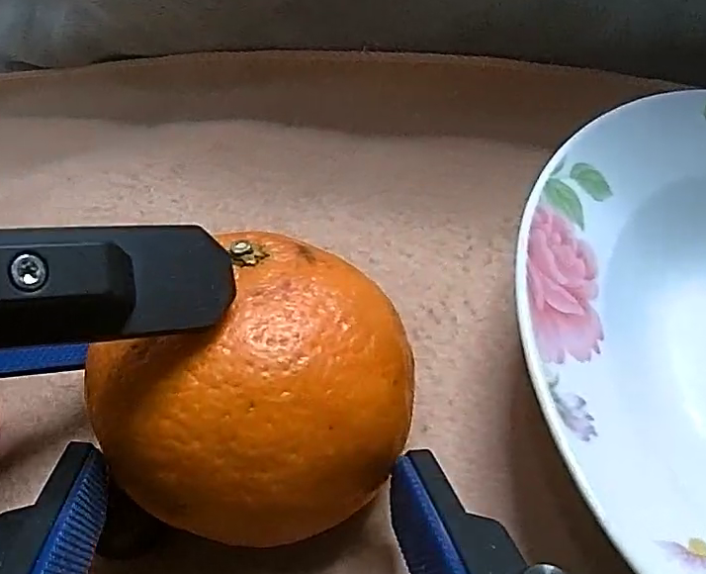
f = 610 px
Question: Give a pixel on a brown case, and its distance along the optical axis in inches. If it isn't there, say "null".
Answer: null

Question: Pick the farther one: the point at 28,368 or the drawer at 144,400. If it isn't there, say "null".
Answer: null

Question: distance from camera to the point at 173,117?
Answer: 9.5 inches from the camera.

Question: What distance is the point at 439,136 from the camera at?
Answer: Its depth is about 8.4 inches.

